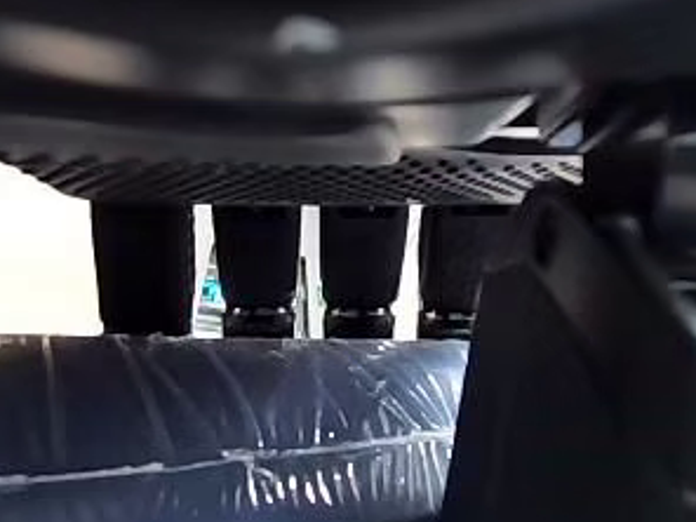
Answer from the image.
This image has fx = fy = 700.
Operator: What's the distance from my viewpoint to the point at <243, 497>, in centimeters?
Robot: Depth: 8.4 centimeters.
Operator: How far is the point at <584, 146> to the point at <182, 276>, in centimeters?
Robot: Approximately 8.6 centimeters.
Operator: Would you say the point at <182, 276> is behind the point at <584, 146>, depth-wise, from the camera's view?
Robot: yes
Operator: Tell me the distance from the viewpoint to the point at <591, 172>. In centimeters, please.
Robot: Approximately 6.2 centimeters.
